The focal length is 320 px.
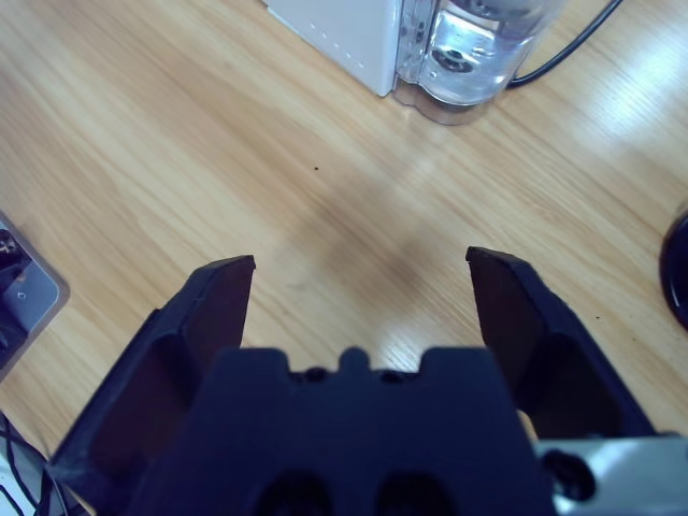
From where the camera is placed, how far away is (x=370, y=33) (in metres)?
0.194

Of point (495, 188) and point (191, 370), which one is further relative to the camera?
point (495, 188)

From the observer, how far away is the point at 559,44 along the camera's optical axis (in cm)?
24.6

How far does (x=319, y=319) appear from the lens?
0.233 m

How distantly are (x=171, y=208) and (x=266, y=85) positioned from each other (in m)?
0.122

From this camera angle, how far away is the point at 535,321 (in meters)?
0.078

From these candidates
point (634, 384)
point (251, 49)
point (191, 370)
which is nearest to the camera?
point (191, 370)

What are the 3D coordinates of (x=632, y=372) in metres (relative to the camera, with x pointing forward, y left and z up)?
(0.221, -0.197, -0.070)

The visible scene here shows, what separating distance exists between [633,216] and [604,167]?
0.138 ft

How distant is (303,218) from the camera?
24.1 centimetres

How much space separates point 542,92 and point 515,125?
0.112 feet

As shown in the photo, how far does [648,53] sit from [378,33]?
22.9 centimetres

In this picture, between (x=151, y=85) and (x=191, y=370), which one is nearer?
(x=191, y=370)

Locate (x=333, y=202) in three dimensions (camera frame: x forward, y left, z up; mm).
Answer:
(241, 15, 54)

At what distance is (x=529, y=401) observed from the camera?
85 millimetres

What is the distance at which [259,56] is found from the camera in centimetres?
25.5

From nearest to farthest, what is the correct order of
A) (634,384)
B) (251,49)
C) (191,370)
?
1. (191,370)
2. (634,384)
3. (251,49)

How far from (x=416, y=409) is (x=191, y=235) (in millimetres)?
241

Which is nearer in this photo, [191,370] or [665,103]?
[191,370]

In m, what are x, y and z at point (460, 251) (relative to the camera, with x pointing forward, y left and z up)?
(0.234, -0.079, 0.017)

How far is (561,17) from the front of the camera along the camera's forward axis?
9.76 inches

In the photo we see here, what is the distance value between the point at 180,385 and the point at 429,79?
0.725ft

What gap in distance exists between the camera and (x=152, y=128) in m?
0.253
